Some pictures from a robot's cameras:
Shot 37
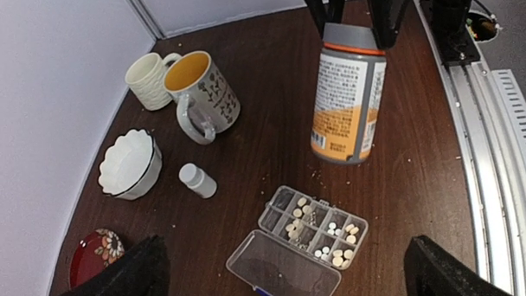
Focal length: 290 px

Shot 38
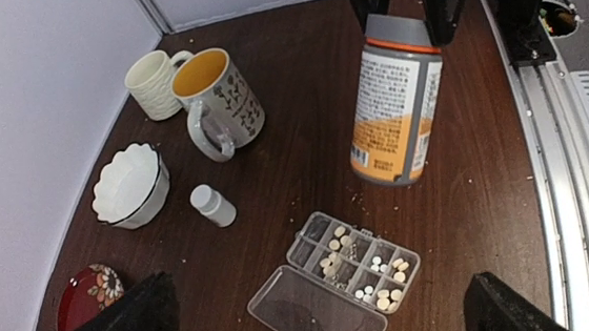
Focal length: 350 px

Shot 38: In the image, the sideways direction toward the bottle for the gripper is right.
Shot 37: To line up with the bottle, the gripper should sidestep right.
